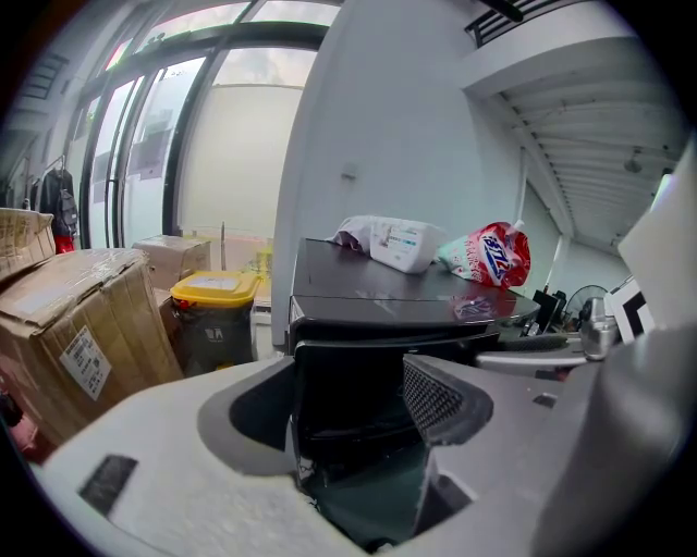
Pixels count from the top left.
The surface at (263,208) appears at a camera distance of 104 centimetres.
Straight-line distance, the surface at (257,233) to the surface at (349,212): 68 centimetres.
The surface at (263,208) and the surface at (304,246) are 93 centimetres apart.
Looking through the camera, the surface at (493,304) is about 21 centimetres away.
